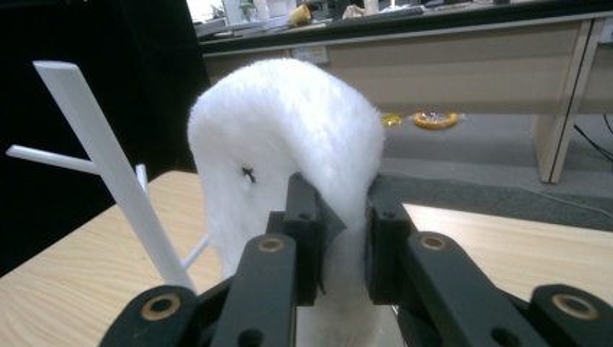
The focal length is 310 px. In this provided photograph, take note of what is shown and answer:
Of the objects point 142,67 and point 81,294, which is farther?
point 142,67

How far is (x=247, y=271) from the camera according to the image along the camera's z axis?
62 mm

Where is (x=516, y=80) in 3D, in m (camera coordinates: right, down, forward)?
(0.792, -0.354, 1.165)

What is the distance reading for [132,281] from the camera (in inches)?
15.19

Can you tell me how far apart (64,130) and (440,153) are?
1664 millimetres

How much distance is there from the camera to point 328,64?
4.990ft

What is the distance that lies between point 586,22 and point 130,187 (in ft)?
4.53

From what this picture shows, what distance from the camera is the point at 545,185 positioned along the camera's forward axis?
133.3 cm

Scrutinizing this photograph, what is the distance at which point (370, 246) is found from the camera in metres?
0.08

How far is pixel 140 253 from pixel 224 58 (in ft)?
4.86

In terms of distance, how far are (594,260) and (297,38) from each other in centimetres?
112.0

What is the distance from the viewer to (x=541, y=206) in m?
1.24

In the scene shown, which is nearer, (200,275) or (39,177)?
(200,275)

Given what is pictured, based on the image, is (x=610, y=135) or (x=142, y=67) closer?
(x=142, y=67)

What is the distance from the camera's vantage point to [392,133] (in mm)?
2005

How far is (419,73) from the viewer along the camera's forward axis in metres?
1.33

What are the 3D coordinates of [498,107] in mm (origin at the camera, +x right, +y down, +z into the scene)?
(775, -270, 1253)

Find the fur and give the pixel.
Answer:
(282, 130)
